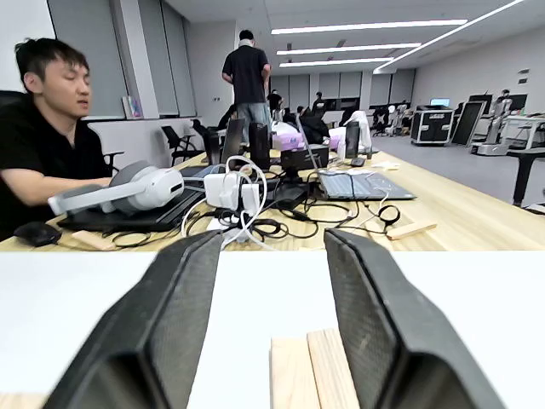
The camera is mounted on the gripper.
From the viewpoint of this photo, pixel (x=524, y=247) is 45.5 cm away.
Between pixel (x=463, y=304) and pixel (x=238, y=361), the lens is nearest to pixel (x=238, y=361).
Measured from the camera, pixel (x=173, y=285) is 6.3 cm away.
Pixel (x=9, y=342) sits 28.6 cm from the camera.
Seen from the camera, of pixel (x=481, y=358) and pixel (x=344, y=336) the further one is pixel (x=481, y=358).
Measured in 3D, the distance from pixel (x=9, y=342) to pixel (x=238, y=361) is 26.4 cm.
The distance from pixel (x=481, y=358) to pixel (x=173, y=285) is 32.1 cm.
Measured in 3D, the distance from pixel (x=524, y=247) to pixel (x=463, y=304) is 25.5 cm.
